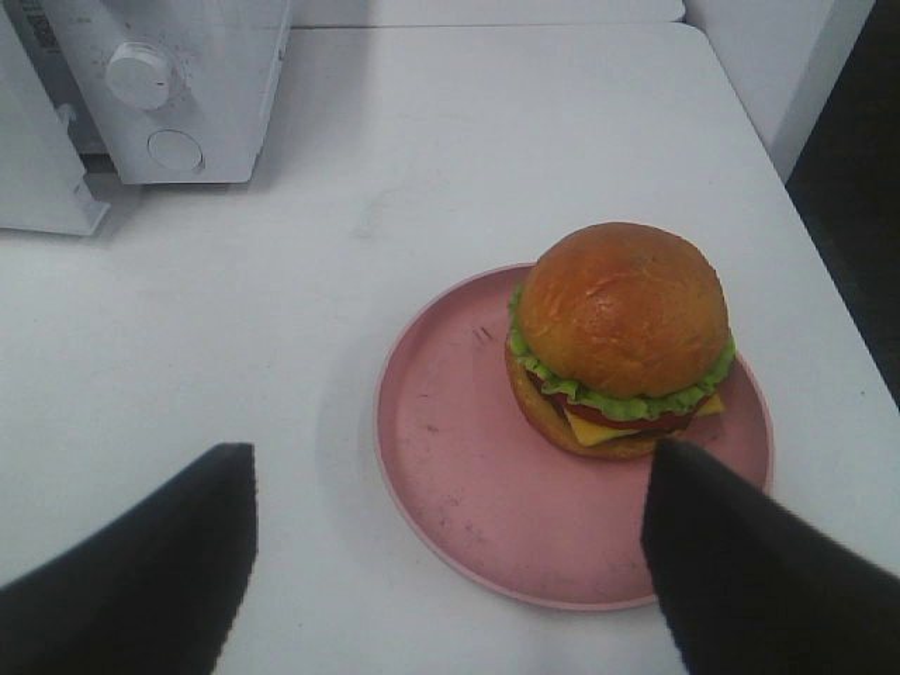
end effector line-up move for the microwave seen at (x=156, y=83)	172mm to the left; 47mm up
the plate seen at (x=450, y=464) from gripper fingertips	266mm
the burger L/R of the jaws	Right
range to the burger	326mm
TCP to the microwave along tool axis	355mm
